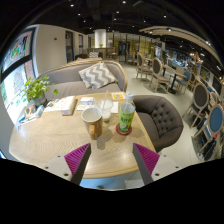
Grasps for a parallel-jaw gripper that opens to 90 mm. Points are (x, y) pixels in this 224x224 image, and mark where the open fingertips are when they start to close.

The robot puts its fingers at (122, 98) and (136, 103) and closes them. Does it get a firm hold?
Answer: Yes

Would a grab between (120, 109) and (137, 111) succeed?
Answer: No

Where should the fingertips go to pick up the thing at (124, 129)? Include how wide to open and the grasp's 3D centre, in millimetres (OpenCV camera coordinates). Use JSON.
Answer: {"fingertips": [[122, 100], [135, 102]], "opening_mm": 50, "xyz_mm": [62, -38, 328]}

